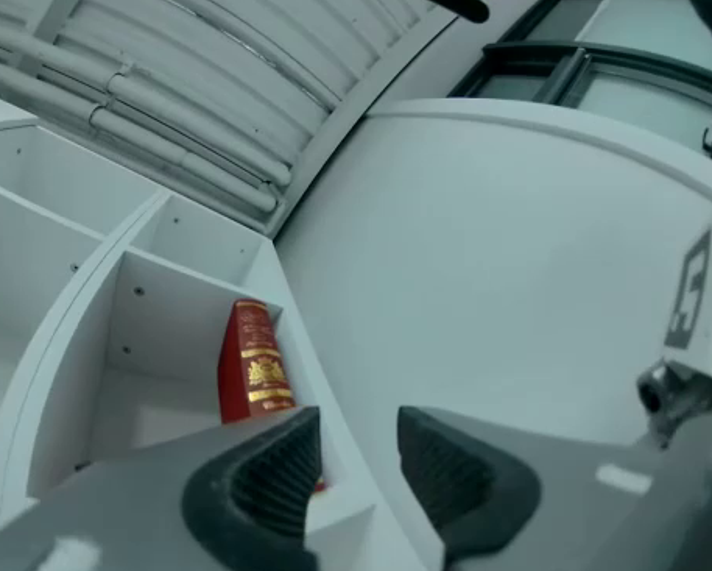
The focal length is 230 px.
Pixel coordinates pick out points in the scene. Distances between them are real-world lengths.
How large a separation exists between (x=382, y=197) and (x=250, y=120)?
101.4cm

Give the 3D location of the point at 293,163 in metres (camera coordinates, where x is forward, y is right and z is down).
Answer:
(1.435, -0.413, -0.814)

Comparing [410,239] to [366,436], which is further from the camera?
[410,239]

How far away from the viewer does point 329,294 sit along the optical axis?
90.9 cm

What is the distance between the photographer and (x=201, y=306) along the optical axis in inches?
12.65

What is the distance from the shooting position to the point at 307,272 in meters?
1.09

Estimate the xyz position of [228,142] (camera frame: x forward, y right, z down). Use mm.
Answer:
(884, -569, -640)

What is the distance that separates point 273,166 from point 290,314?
37.45 inches

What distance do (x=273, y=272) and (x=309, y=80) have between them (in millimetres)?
1399

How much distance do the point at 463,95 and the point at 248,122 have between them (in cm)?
139.5

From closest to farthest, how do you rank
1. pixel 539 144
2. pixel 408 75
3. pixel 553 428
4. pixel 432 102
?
pixel 553 428 < pixel 539 144 < pixel 432 102 < pixel 408 75

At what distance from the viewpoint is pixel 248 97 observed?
1.10 metres

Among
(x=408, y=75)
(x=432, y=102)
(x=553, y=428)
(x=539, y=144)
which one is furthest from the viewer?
(x=408, y=75)

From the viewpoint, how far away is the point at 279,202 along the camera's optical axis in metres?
1.18

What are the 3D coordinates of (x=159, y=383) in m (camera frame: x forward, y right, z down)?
(0.337, -0.360, 0.177)

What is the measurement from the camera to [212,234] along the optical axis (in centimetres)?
54.0

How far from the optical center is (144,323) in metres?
0.29

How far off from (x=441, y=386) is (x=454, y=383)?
31mm

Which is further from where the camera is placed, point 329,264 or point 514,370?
point 329,264

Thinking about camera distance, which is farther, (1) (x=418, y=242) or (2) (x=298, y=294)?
(2) (x=298, y=294)

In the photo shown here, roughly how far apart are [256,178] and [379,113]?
0.79m

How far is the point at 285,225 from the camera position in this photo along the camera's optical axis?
1.51 metres

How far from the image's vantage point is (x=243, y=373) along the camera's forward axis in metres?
0.24
